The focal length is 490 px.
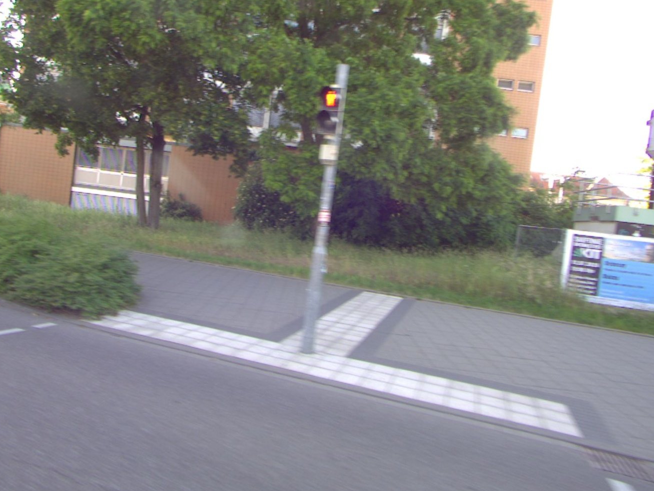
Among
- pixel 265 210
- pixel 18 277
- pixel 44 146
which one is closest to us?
pixel 18 277

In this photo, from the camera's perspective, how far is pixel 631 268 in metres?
13.0

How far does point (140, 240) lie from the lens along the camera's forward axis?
1512 cm

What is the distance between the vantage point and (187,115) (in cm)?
1215

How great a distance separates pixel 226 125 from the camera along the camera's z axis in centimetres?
1224

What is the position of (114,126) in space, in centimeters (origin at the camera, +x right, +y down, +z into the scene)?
(-689, -370, 1544)

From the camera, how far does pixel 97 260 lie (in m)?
6.83

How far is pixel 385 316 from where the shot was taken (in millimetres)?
9081

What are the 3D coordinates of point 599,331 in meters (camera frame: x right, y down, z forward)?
(5.36, 1.64, 10.21)

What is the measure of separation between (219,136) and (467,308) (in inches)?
279

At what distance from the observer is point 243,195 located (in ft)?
83.6

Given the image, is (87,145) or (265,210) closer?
(87,145)

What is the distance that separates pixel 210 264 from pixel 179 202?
605 inches

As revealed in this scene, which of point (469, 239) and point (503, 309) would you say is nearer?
point (503, 309)

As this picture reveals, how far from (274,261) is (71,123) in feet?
27.6

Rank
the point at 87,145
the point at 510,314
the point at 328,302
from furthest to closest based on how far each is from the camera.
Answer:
1. the point at 87,145
2. the point at 510,314
3. the point at 328,302

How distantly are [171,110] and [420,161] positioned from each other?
7023 millimetres

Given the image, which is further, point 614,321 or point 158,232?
point 158,232

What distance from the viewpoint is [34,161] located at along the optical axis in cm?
2800

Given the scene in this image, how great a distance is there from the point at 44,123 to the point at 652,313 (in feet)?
58.6

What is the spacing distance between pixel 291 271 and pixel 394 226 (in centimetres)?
907

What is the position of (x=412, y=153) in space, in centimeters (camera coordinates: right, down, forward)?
(242, -255, 1436)

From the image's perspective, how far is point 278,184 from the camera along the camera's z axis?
13.1 metres
